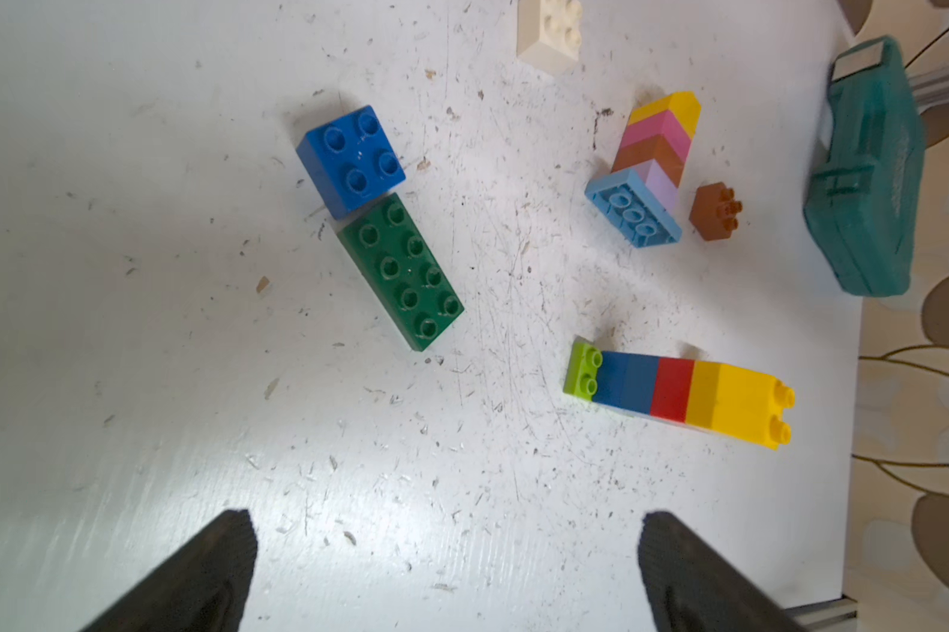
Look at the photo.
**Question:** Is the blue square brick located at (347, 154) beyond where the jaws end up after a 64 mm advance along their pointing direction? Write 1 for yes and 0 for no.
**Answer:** 1

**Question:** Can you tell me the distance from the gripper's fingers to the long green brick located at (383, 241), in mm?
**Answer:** 116 mm

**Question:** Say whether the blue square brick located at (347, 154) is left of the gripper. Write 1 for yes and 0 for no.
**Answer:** 1

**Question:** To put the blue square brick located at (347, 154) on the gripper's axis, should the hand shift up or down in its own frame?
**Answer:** up

